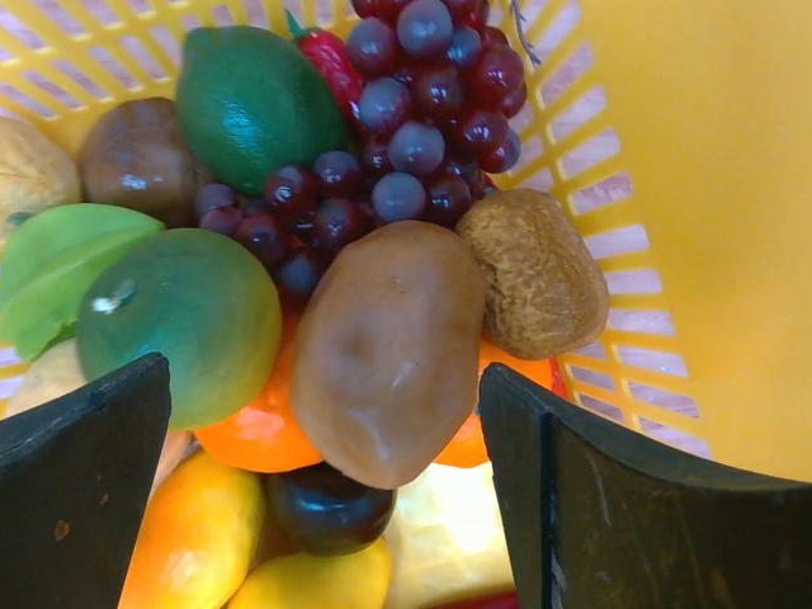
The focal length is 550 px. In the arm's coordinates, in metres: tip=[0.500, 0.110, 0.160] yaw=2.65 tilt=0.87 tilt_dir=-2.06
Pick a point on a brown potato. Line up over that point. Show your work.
Brown potato: pixel (388, 330)
Going straight down, the gripper lands at: (327, 357)
Offset right in the picture ≈ 0.019 m
Offset up in the picture ≈ 0.009 m
Picture right, in the arm's axes = (cos(yaw), sin(yaw)) = (cos(2.65), sin(2.65)) = (-0.882, 0.472)
Picture up, in the arm's axes = (-sin(yaw), cos(yaw)) = (-0.472, -0.882)
Move = offset right · picture right + offset up · picture up = 0.019 · (-0.882, 0.472) + 0.009 · (-0.472, -0.882) = (-0.021, 0.001) m
Target = tip + move = (0.500, 0.110) + (-0.021, 0.001) = (0.479, 0.111) m
Distance to move = √((-0.021)² + 0.001²) = 0.021 m
Lined up to begin with (within 0.02 m)? 0.021 ≥ 0.02, so no
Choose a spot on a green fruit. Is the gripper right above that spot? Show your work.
Green fruit: pixel (261, 123)
Going straight down, the gripper lands at: (327, 357)
Offset right in the picture ≈ -0.028 m
Offset up in the picture ≈ 0.090 m
Picture right, in the arm's axes = (cos(yaw), sin(yaw)) = (cos(2.65), sin(2.65)) = (-0.882, 0.472)
Picture up, in the arm's axes = (-sin(yaw), cos(yaw)) = (-0.472, -0.882)
Move = offset right · picture right + offset up · picture up = -0.028 · (-0.882, 0.472) + 0.090 · (-0.472, -0.882) = (-0.018, -0.093) m
Target = tip + move = (0.500, 0.110) + (-0.018, -0.093) = (0.482, 0.017) m
Distance to move = √((-0.018)² + (-0.093)²) = 0.095 m
Lined up (within 0.02 m)? 0.095 ≥ 0.02, so no
